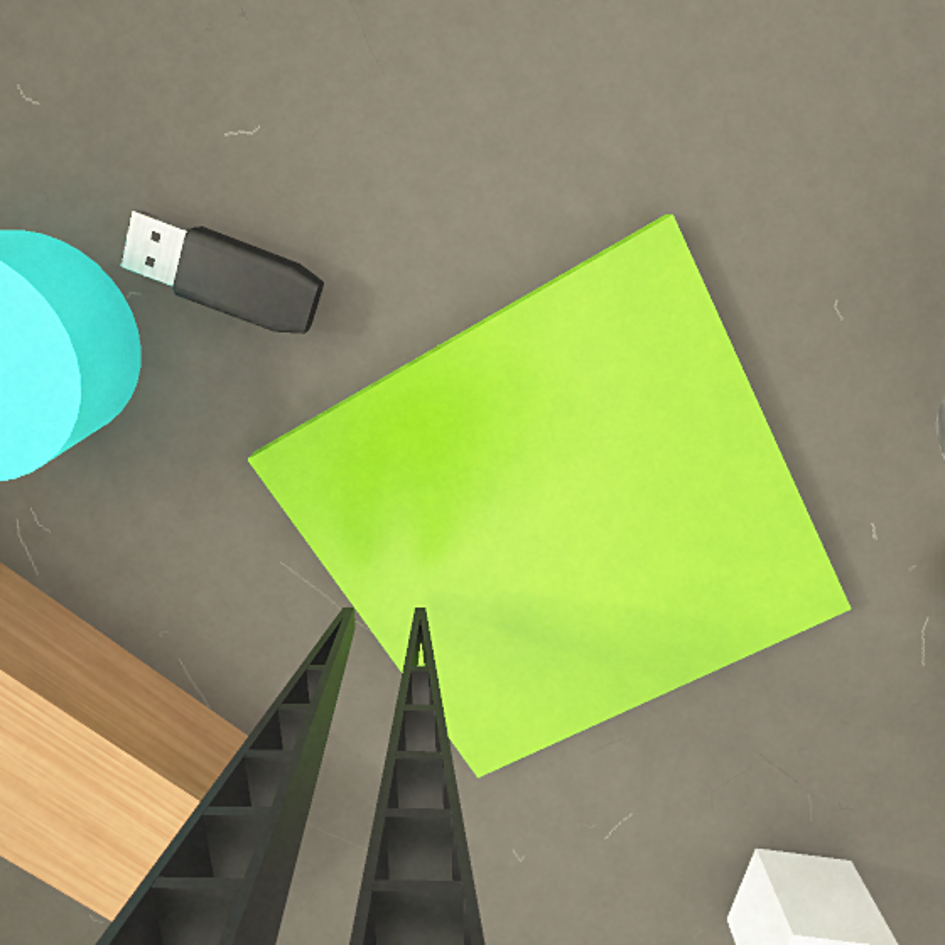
Input: how far should the hand go to the side and up or down to be in front of the block at pixel (93, 751)
[a] right 6.9cm; up 3.2cm
[b] left 6.9cm; up 3.2cm
[c] right 6.9cm; down 3.2cm
[d] left 6.9cm; down 3.2cm
Output: d
Input: how far should the hand go to the side and up or down to be in front of the tile at pixel (564, 503)
[a] left 4.1cm; up 2.2cm
[b] right 4.1cm; down 2.2cm
[c] right 4.1cm; up 2.2cm
[d] left 4.1cm; down 2.2cm
Output: c
Input: how far should the hand go to the side and up or down to be in front of the plug
[a] right 3.1cm; down 7.5cm
[b] left 3.1cm; down 7.5cm
[c] right 3.1cm; up 7.5cm
[d] left 3.1cm; up 7.5cm
Output: d
Input: how far should the hand go to the side and up or down to be in front of pixel (358, 826)
[a] left 1.4cm; up 8.4cm
[b] left 1.4cm; down 8.4cm
Output: b
Input: how far should the hand go to the side and up or down to be in front of the cube at pixel (805, 903)
[a] right 11.2cm; down 9.2cm
[b] left 11.2cm; down 9.2cm
[c] right 11.2cm; up 9.2cm
[d] left 11.2cm; up 9.2cm
Output: a
Input: how far should the hand go to the side and up or down to be in front of pixel (294, 395)
[a] left 2.2cm; up 4.6cm
[b] right 2.2cm; up 4.6cm
[c] right 2.2cm; down 4.6cm
[d] left 2.2cm; down 4.6cm
Output: a
Input: What planar nudge makes the fingers point straight at pixel (481, 107)?
[a] right 2.1cm; down 10.7cm
[b] left 2.1cm; down 10.7cm
[c] left 2.1cm; up 10.7cm
[d] right 2.1cm; up 10.7cm
Output: d
